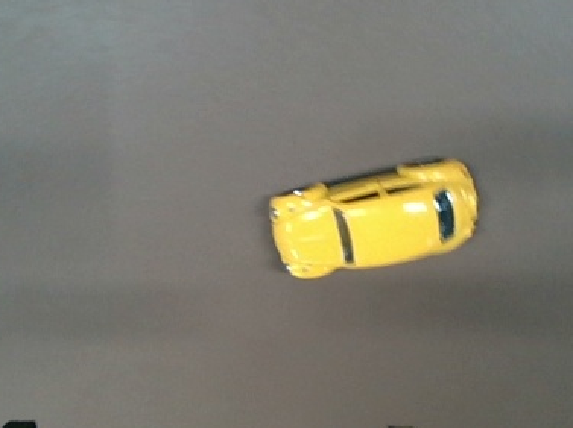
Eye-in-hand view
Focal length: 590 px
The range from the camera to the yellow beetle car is 286 millimeters.
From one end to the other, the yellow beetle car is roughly 103 millimeters.
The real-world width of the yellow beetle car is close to 47 millimeters.
